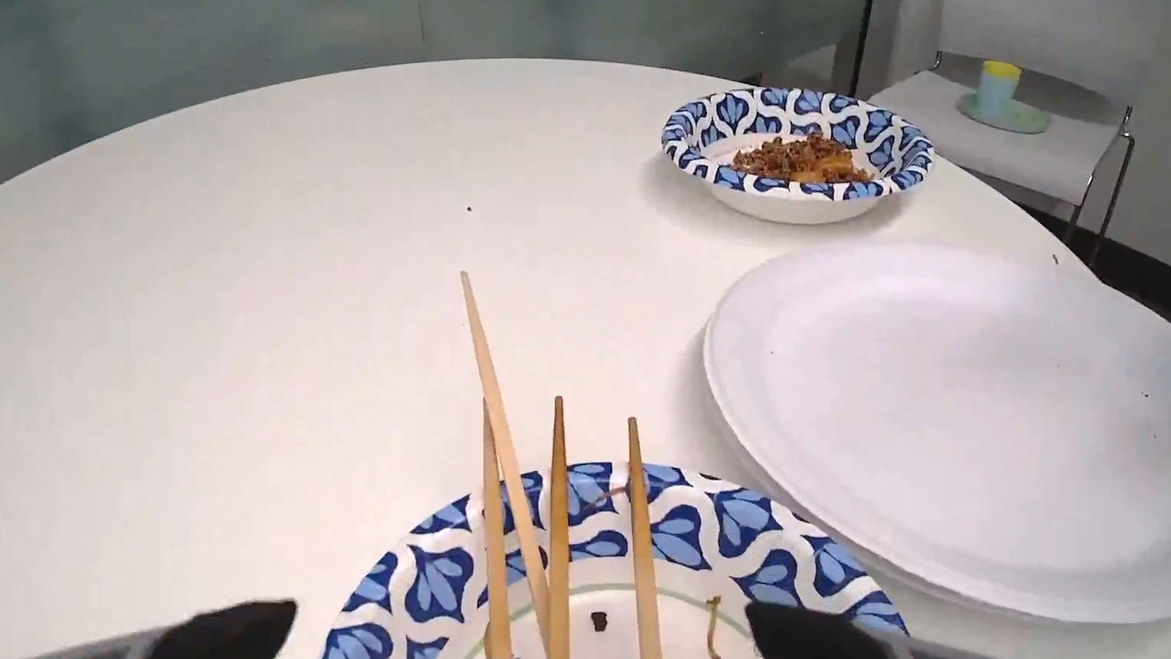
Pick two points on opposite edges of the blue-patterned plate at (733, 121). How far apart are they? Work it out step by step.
Real span ≈ 17.1 cm
Edges: (662, 147), (930, 165)
Span in pixels = sqrt((930 - 662)^2 + (165 - 147)^2) = 269 px
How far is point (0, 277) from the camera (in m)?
0.492
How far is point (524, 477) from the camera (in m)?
0.272
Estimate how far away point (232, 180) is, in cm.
57.8
